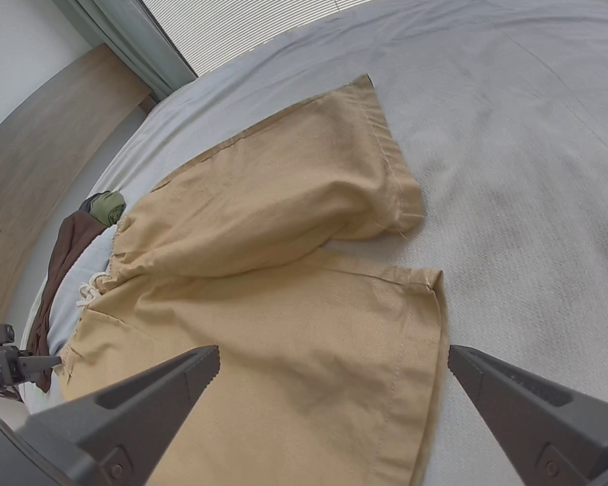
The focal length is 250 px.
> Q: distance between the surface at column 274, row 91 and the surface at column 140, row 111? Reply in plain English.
About 111.7 cm, straight-line.
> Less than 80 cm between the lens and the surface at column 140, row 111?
No
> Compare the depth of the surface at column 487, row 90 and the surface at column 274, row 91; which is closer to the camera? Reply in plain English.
The surface at column 487, row 90 is closest.
